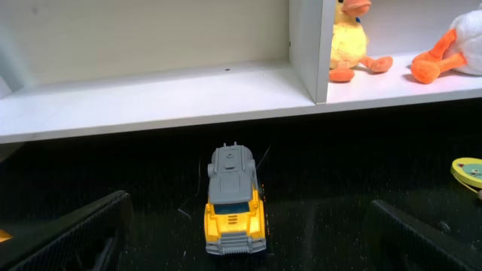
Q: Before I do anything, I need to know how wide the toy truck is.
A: 0.048 meters
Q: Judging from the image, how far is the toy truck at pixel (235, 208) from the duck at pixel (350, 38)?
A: 0.272 meters
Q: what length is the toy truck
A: 0.106 meters
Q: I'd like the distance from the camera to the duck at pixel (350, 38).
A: 0.327 meters
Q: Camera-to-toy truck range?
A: 0.220 meters
